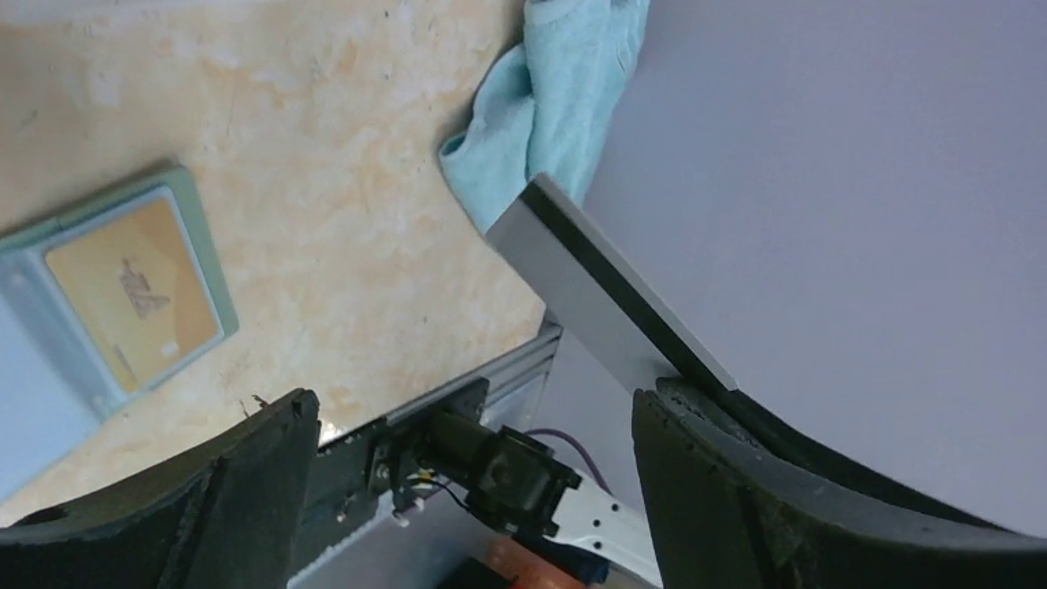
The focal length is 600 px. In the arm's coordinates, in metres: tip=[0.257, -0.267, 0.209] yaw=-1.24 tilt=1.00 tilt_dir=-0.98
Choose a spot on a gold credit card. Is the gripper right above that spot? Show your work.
Gold credit card: at (125, 266)
Spot straight below the gripper: (71, 213)
Gap right in the image ≈ 0.012 m
Gap up in the image ≈ -0.030 m
Image right, in the arm's axes = (cos(yaw), sin(yaw)) = (cos(-1.24), sin(-1.24)) = (0.325, -0.946)
Image up, in the arm's axes = (-sin(yaw), cos(yaw)) = (0.946, 0.325)
Move = gap right × image right + gap up × image up = 0.012 × (0.325, -0.946) + (-0.030) × (0.946, 0.325) = (-0.024, -0.021) m
Goal = tip + move = (0.257, -0.267) + (-0.024, -0.021) = (0.233, -0.288) m
Distance to move = √((-0.024)² + (-0.021)²) = 0.032 m
Lined up (within 0.02 m)? 0.032 ≥ 0.02, so no
